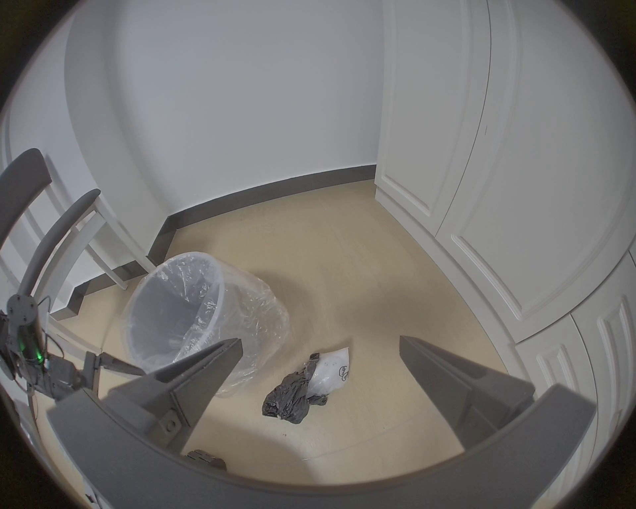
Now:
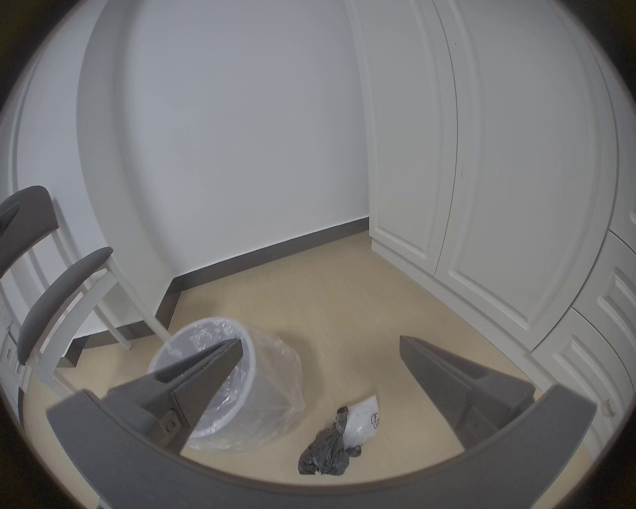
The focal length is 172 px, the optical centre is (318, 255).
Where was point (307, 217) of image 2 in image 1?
[309, 157]
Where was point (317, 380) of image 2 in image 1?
[296, 323]
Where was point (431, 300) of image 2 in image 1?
[426, 262]
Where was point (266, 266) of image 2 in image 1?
[262, 205]
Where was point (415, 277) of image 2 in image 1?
[415, 235]
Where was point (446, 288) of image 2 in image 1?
[444, 252]
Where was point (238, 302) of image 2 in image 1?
[230, 240]
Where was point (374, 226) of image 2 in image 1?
[380, 175]
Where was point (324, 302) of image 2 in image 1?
[315, 246]
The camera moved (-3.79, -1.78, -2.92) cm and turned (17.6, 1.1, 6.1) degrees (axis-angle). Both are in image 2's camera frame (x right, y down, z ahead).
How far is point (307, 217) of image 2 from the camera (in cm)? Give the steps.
In image 1: (309, 157)
Lens distortion: too large to triangulate
Estimated depth ≈ 90.6 cm
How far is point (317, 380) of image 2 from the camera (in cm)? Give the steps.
In image 1: (296, 323)
Lens distortion: too large to triangulate
Estimated depth ≈ 39.5 cm
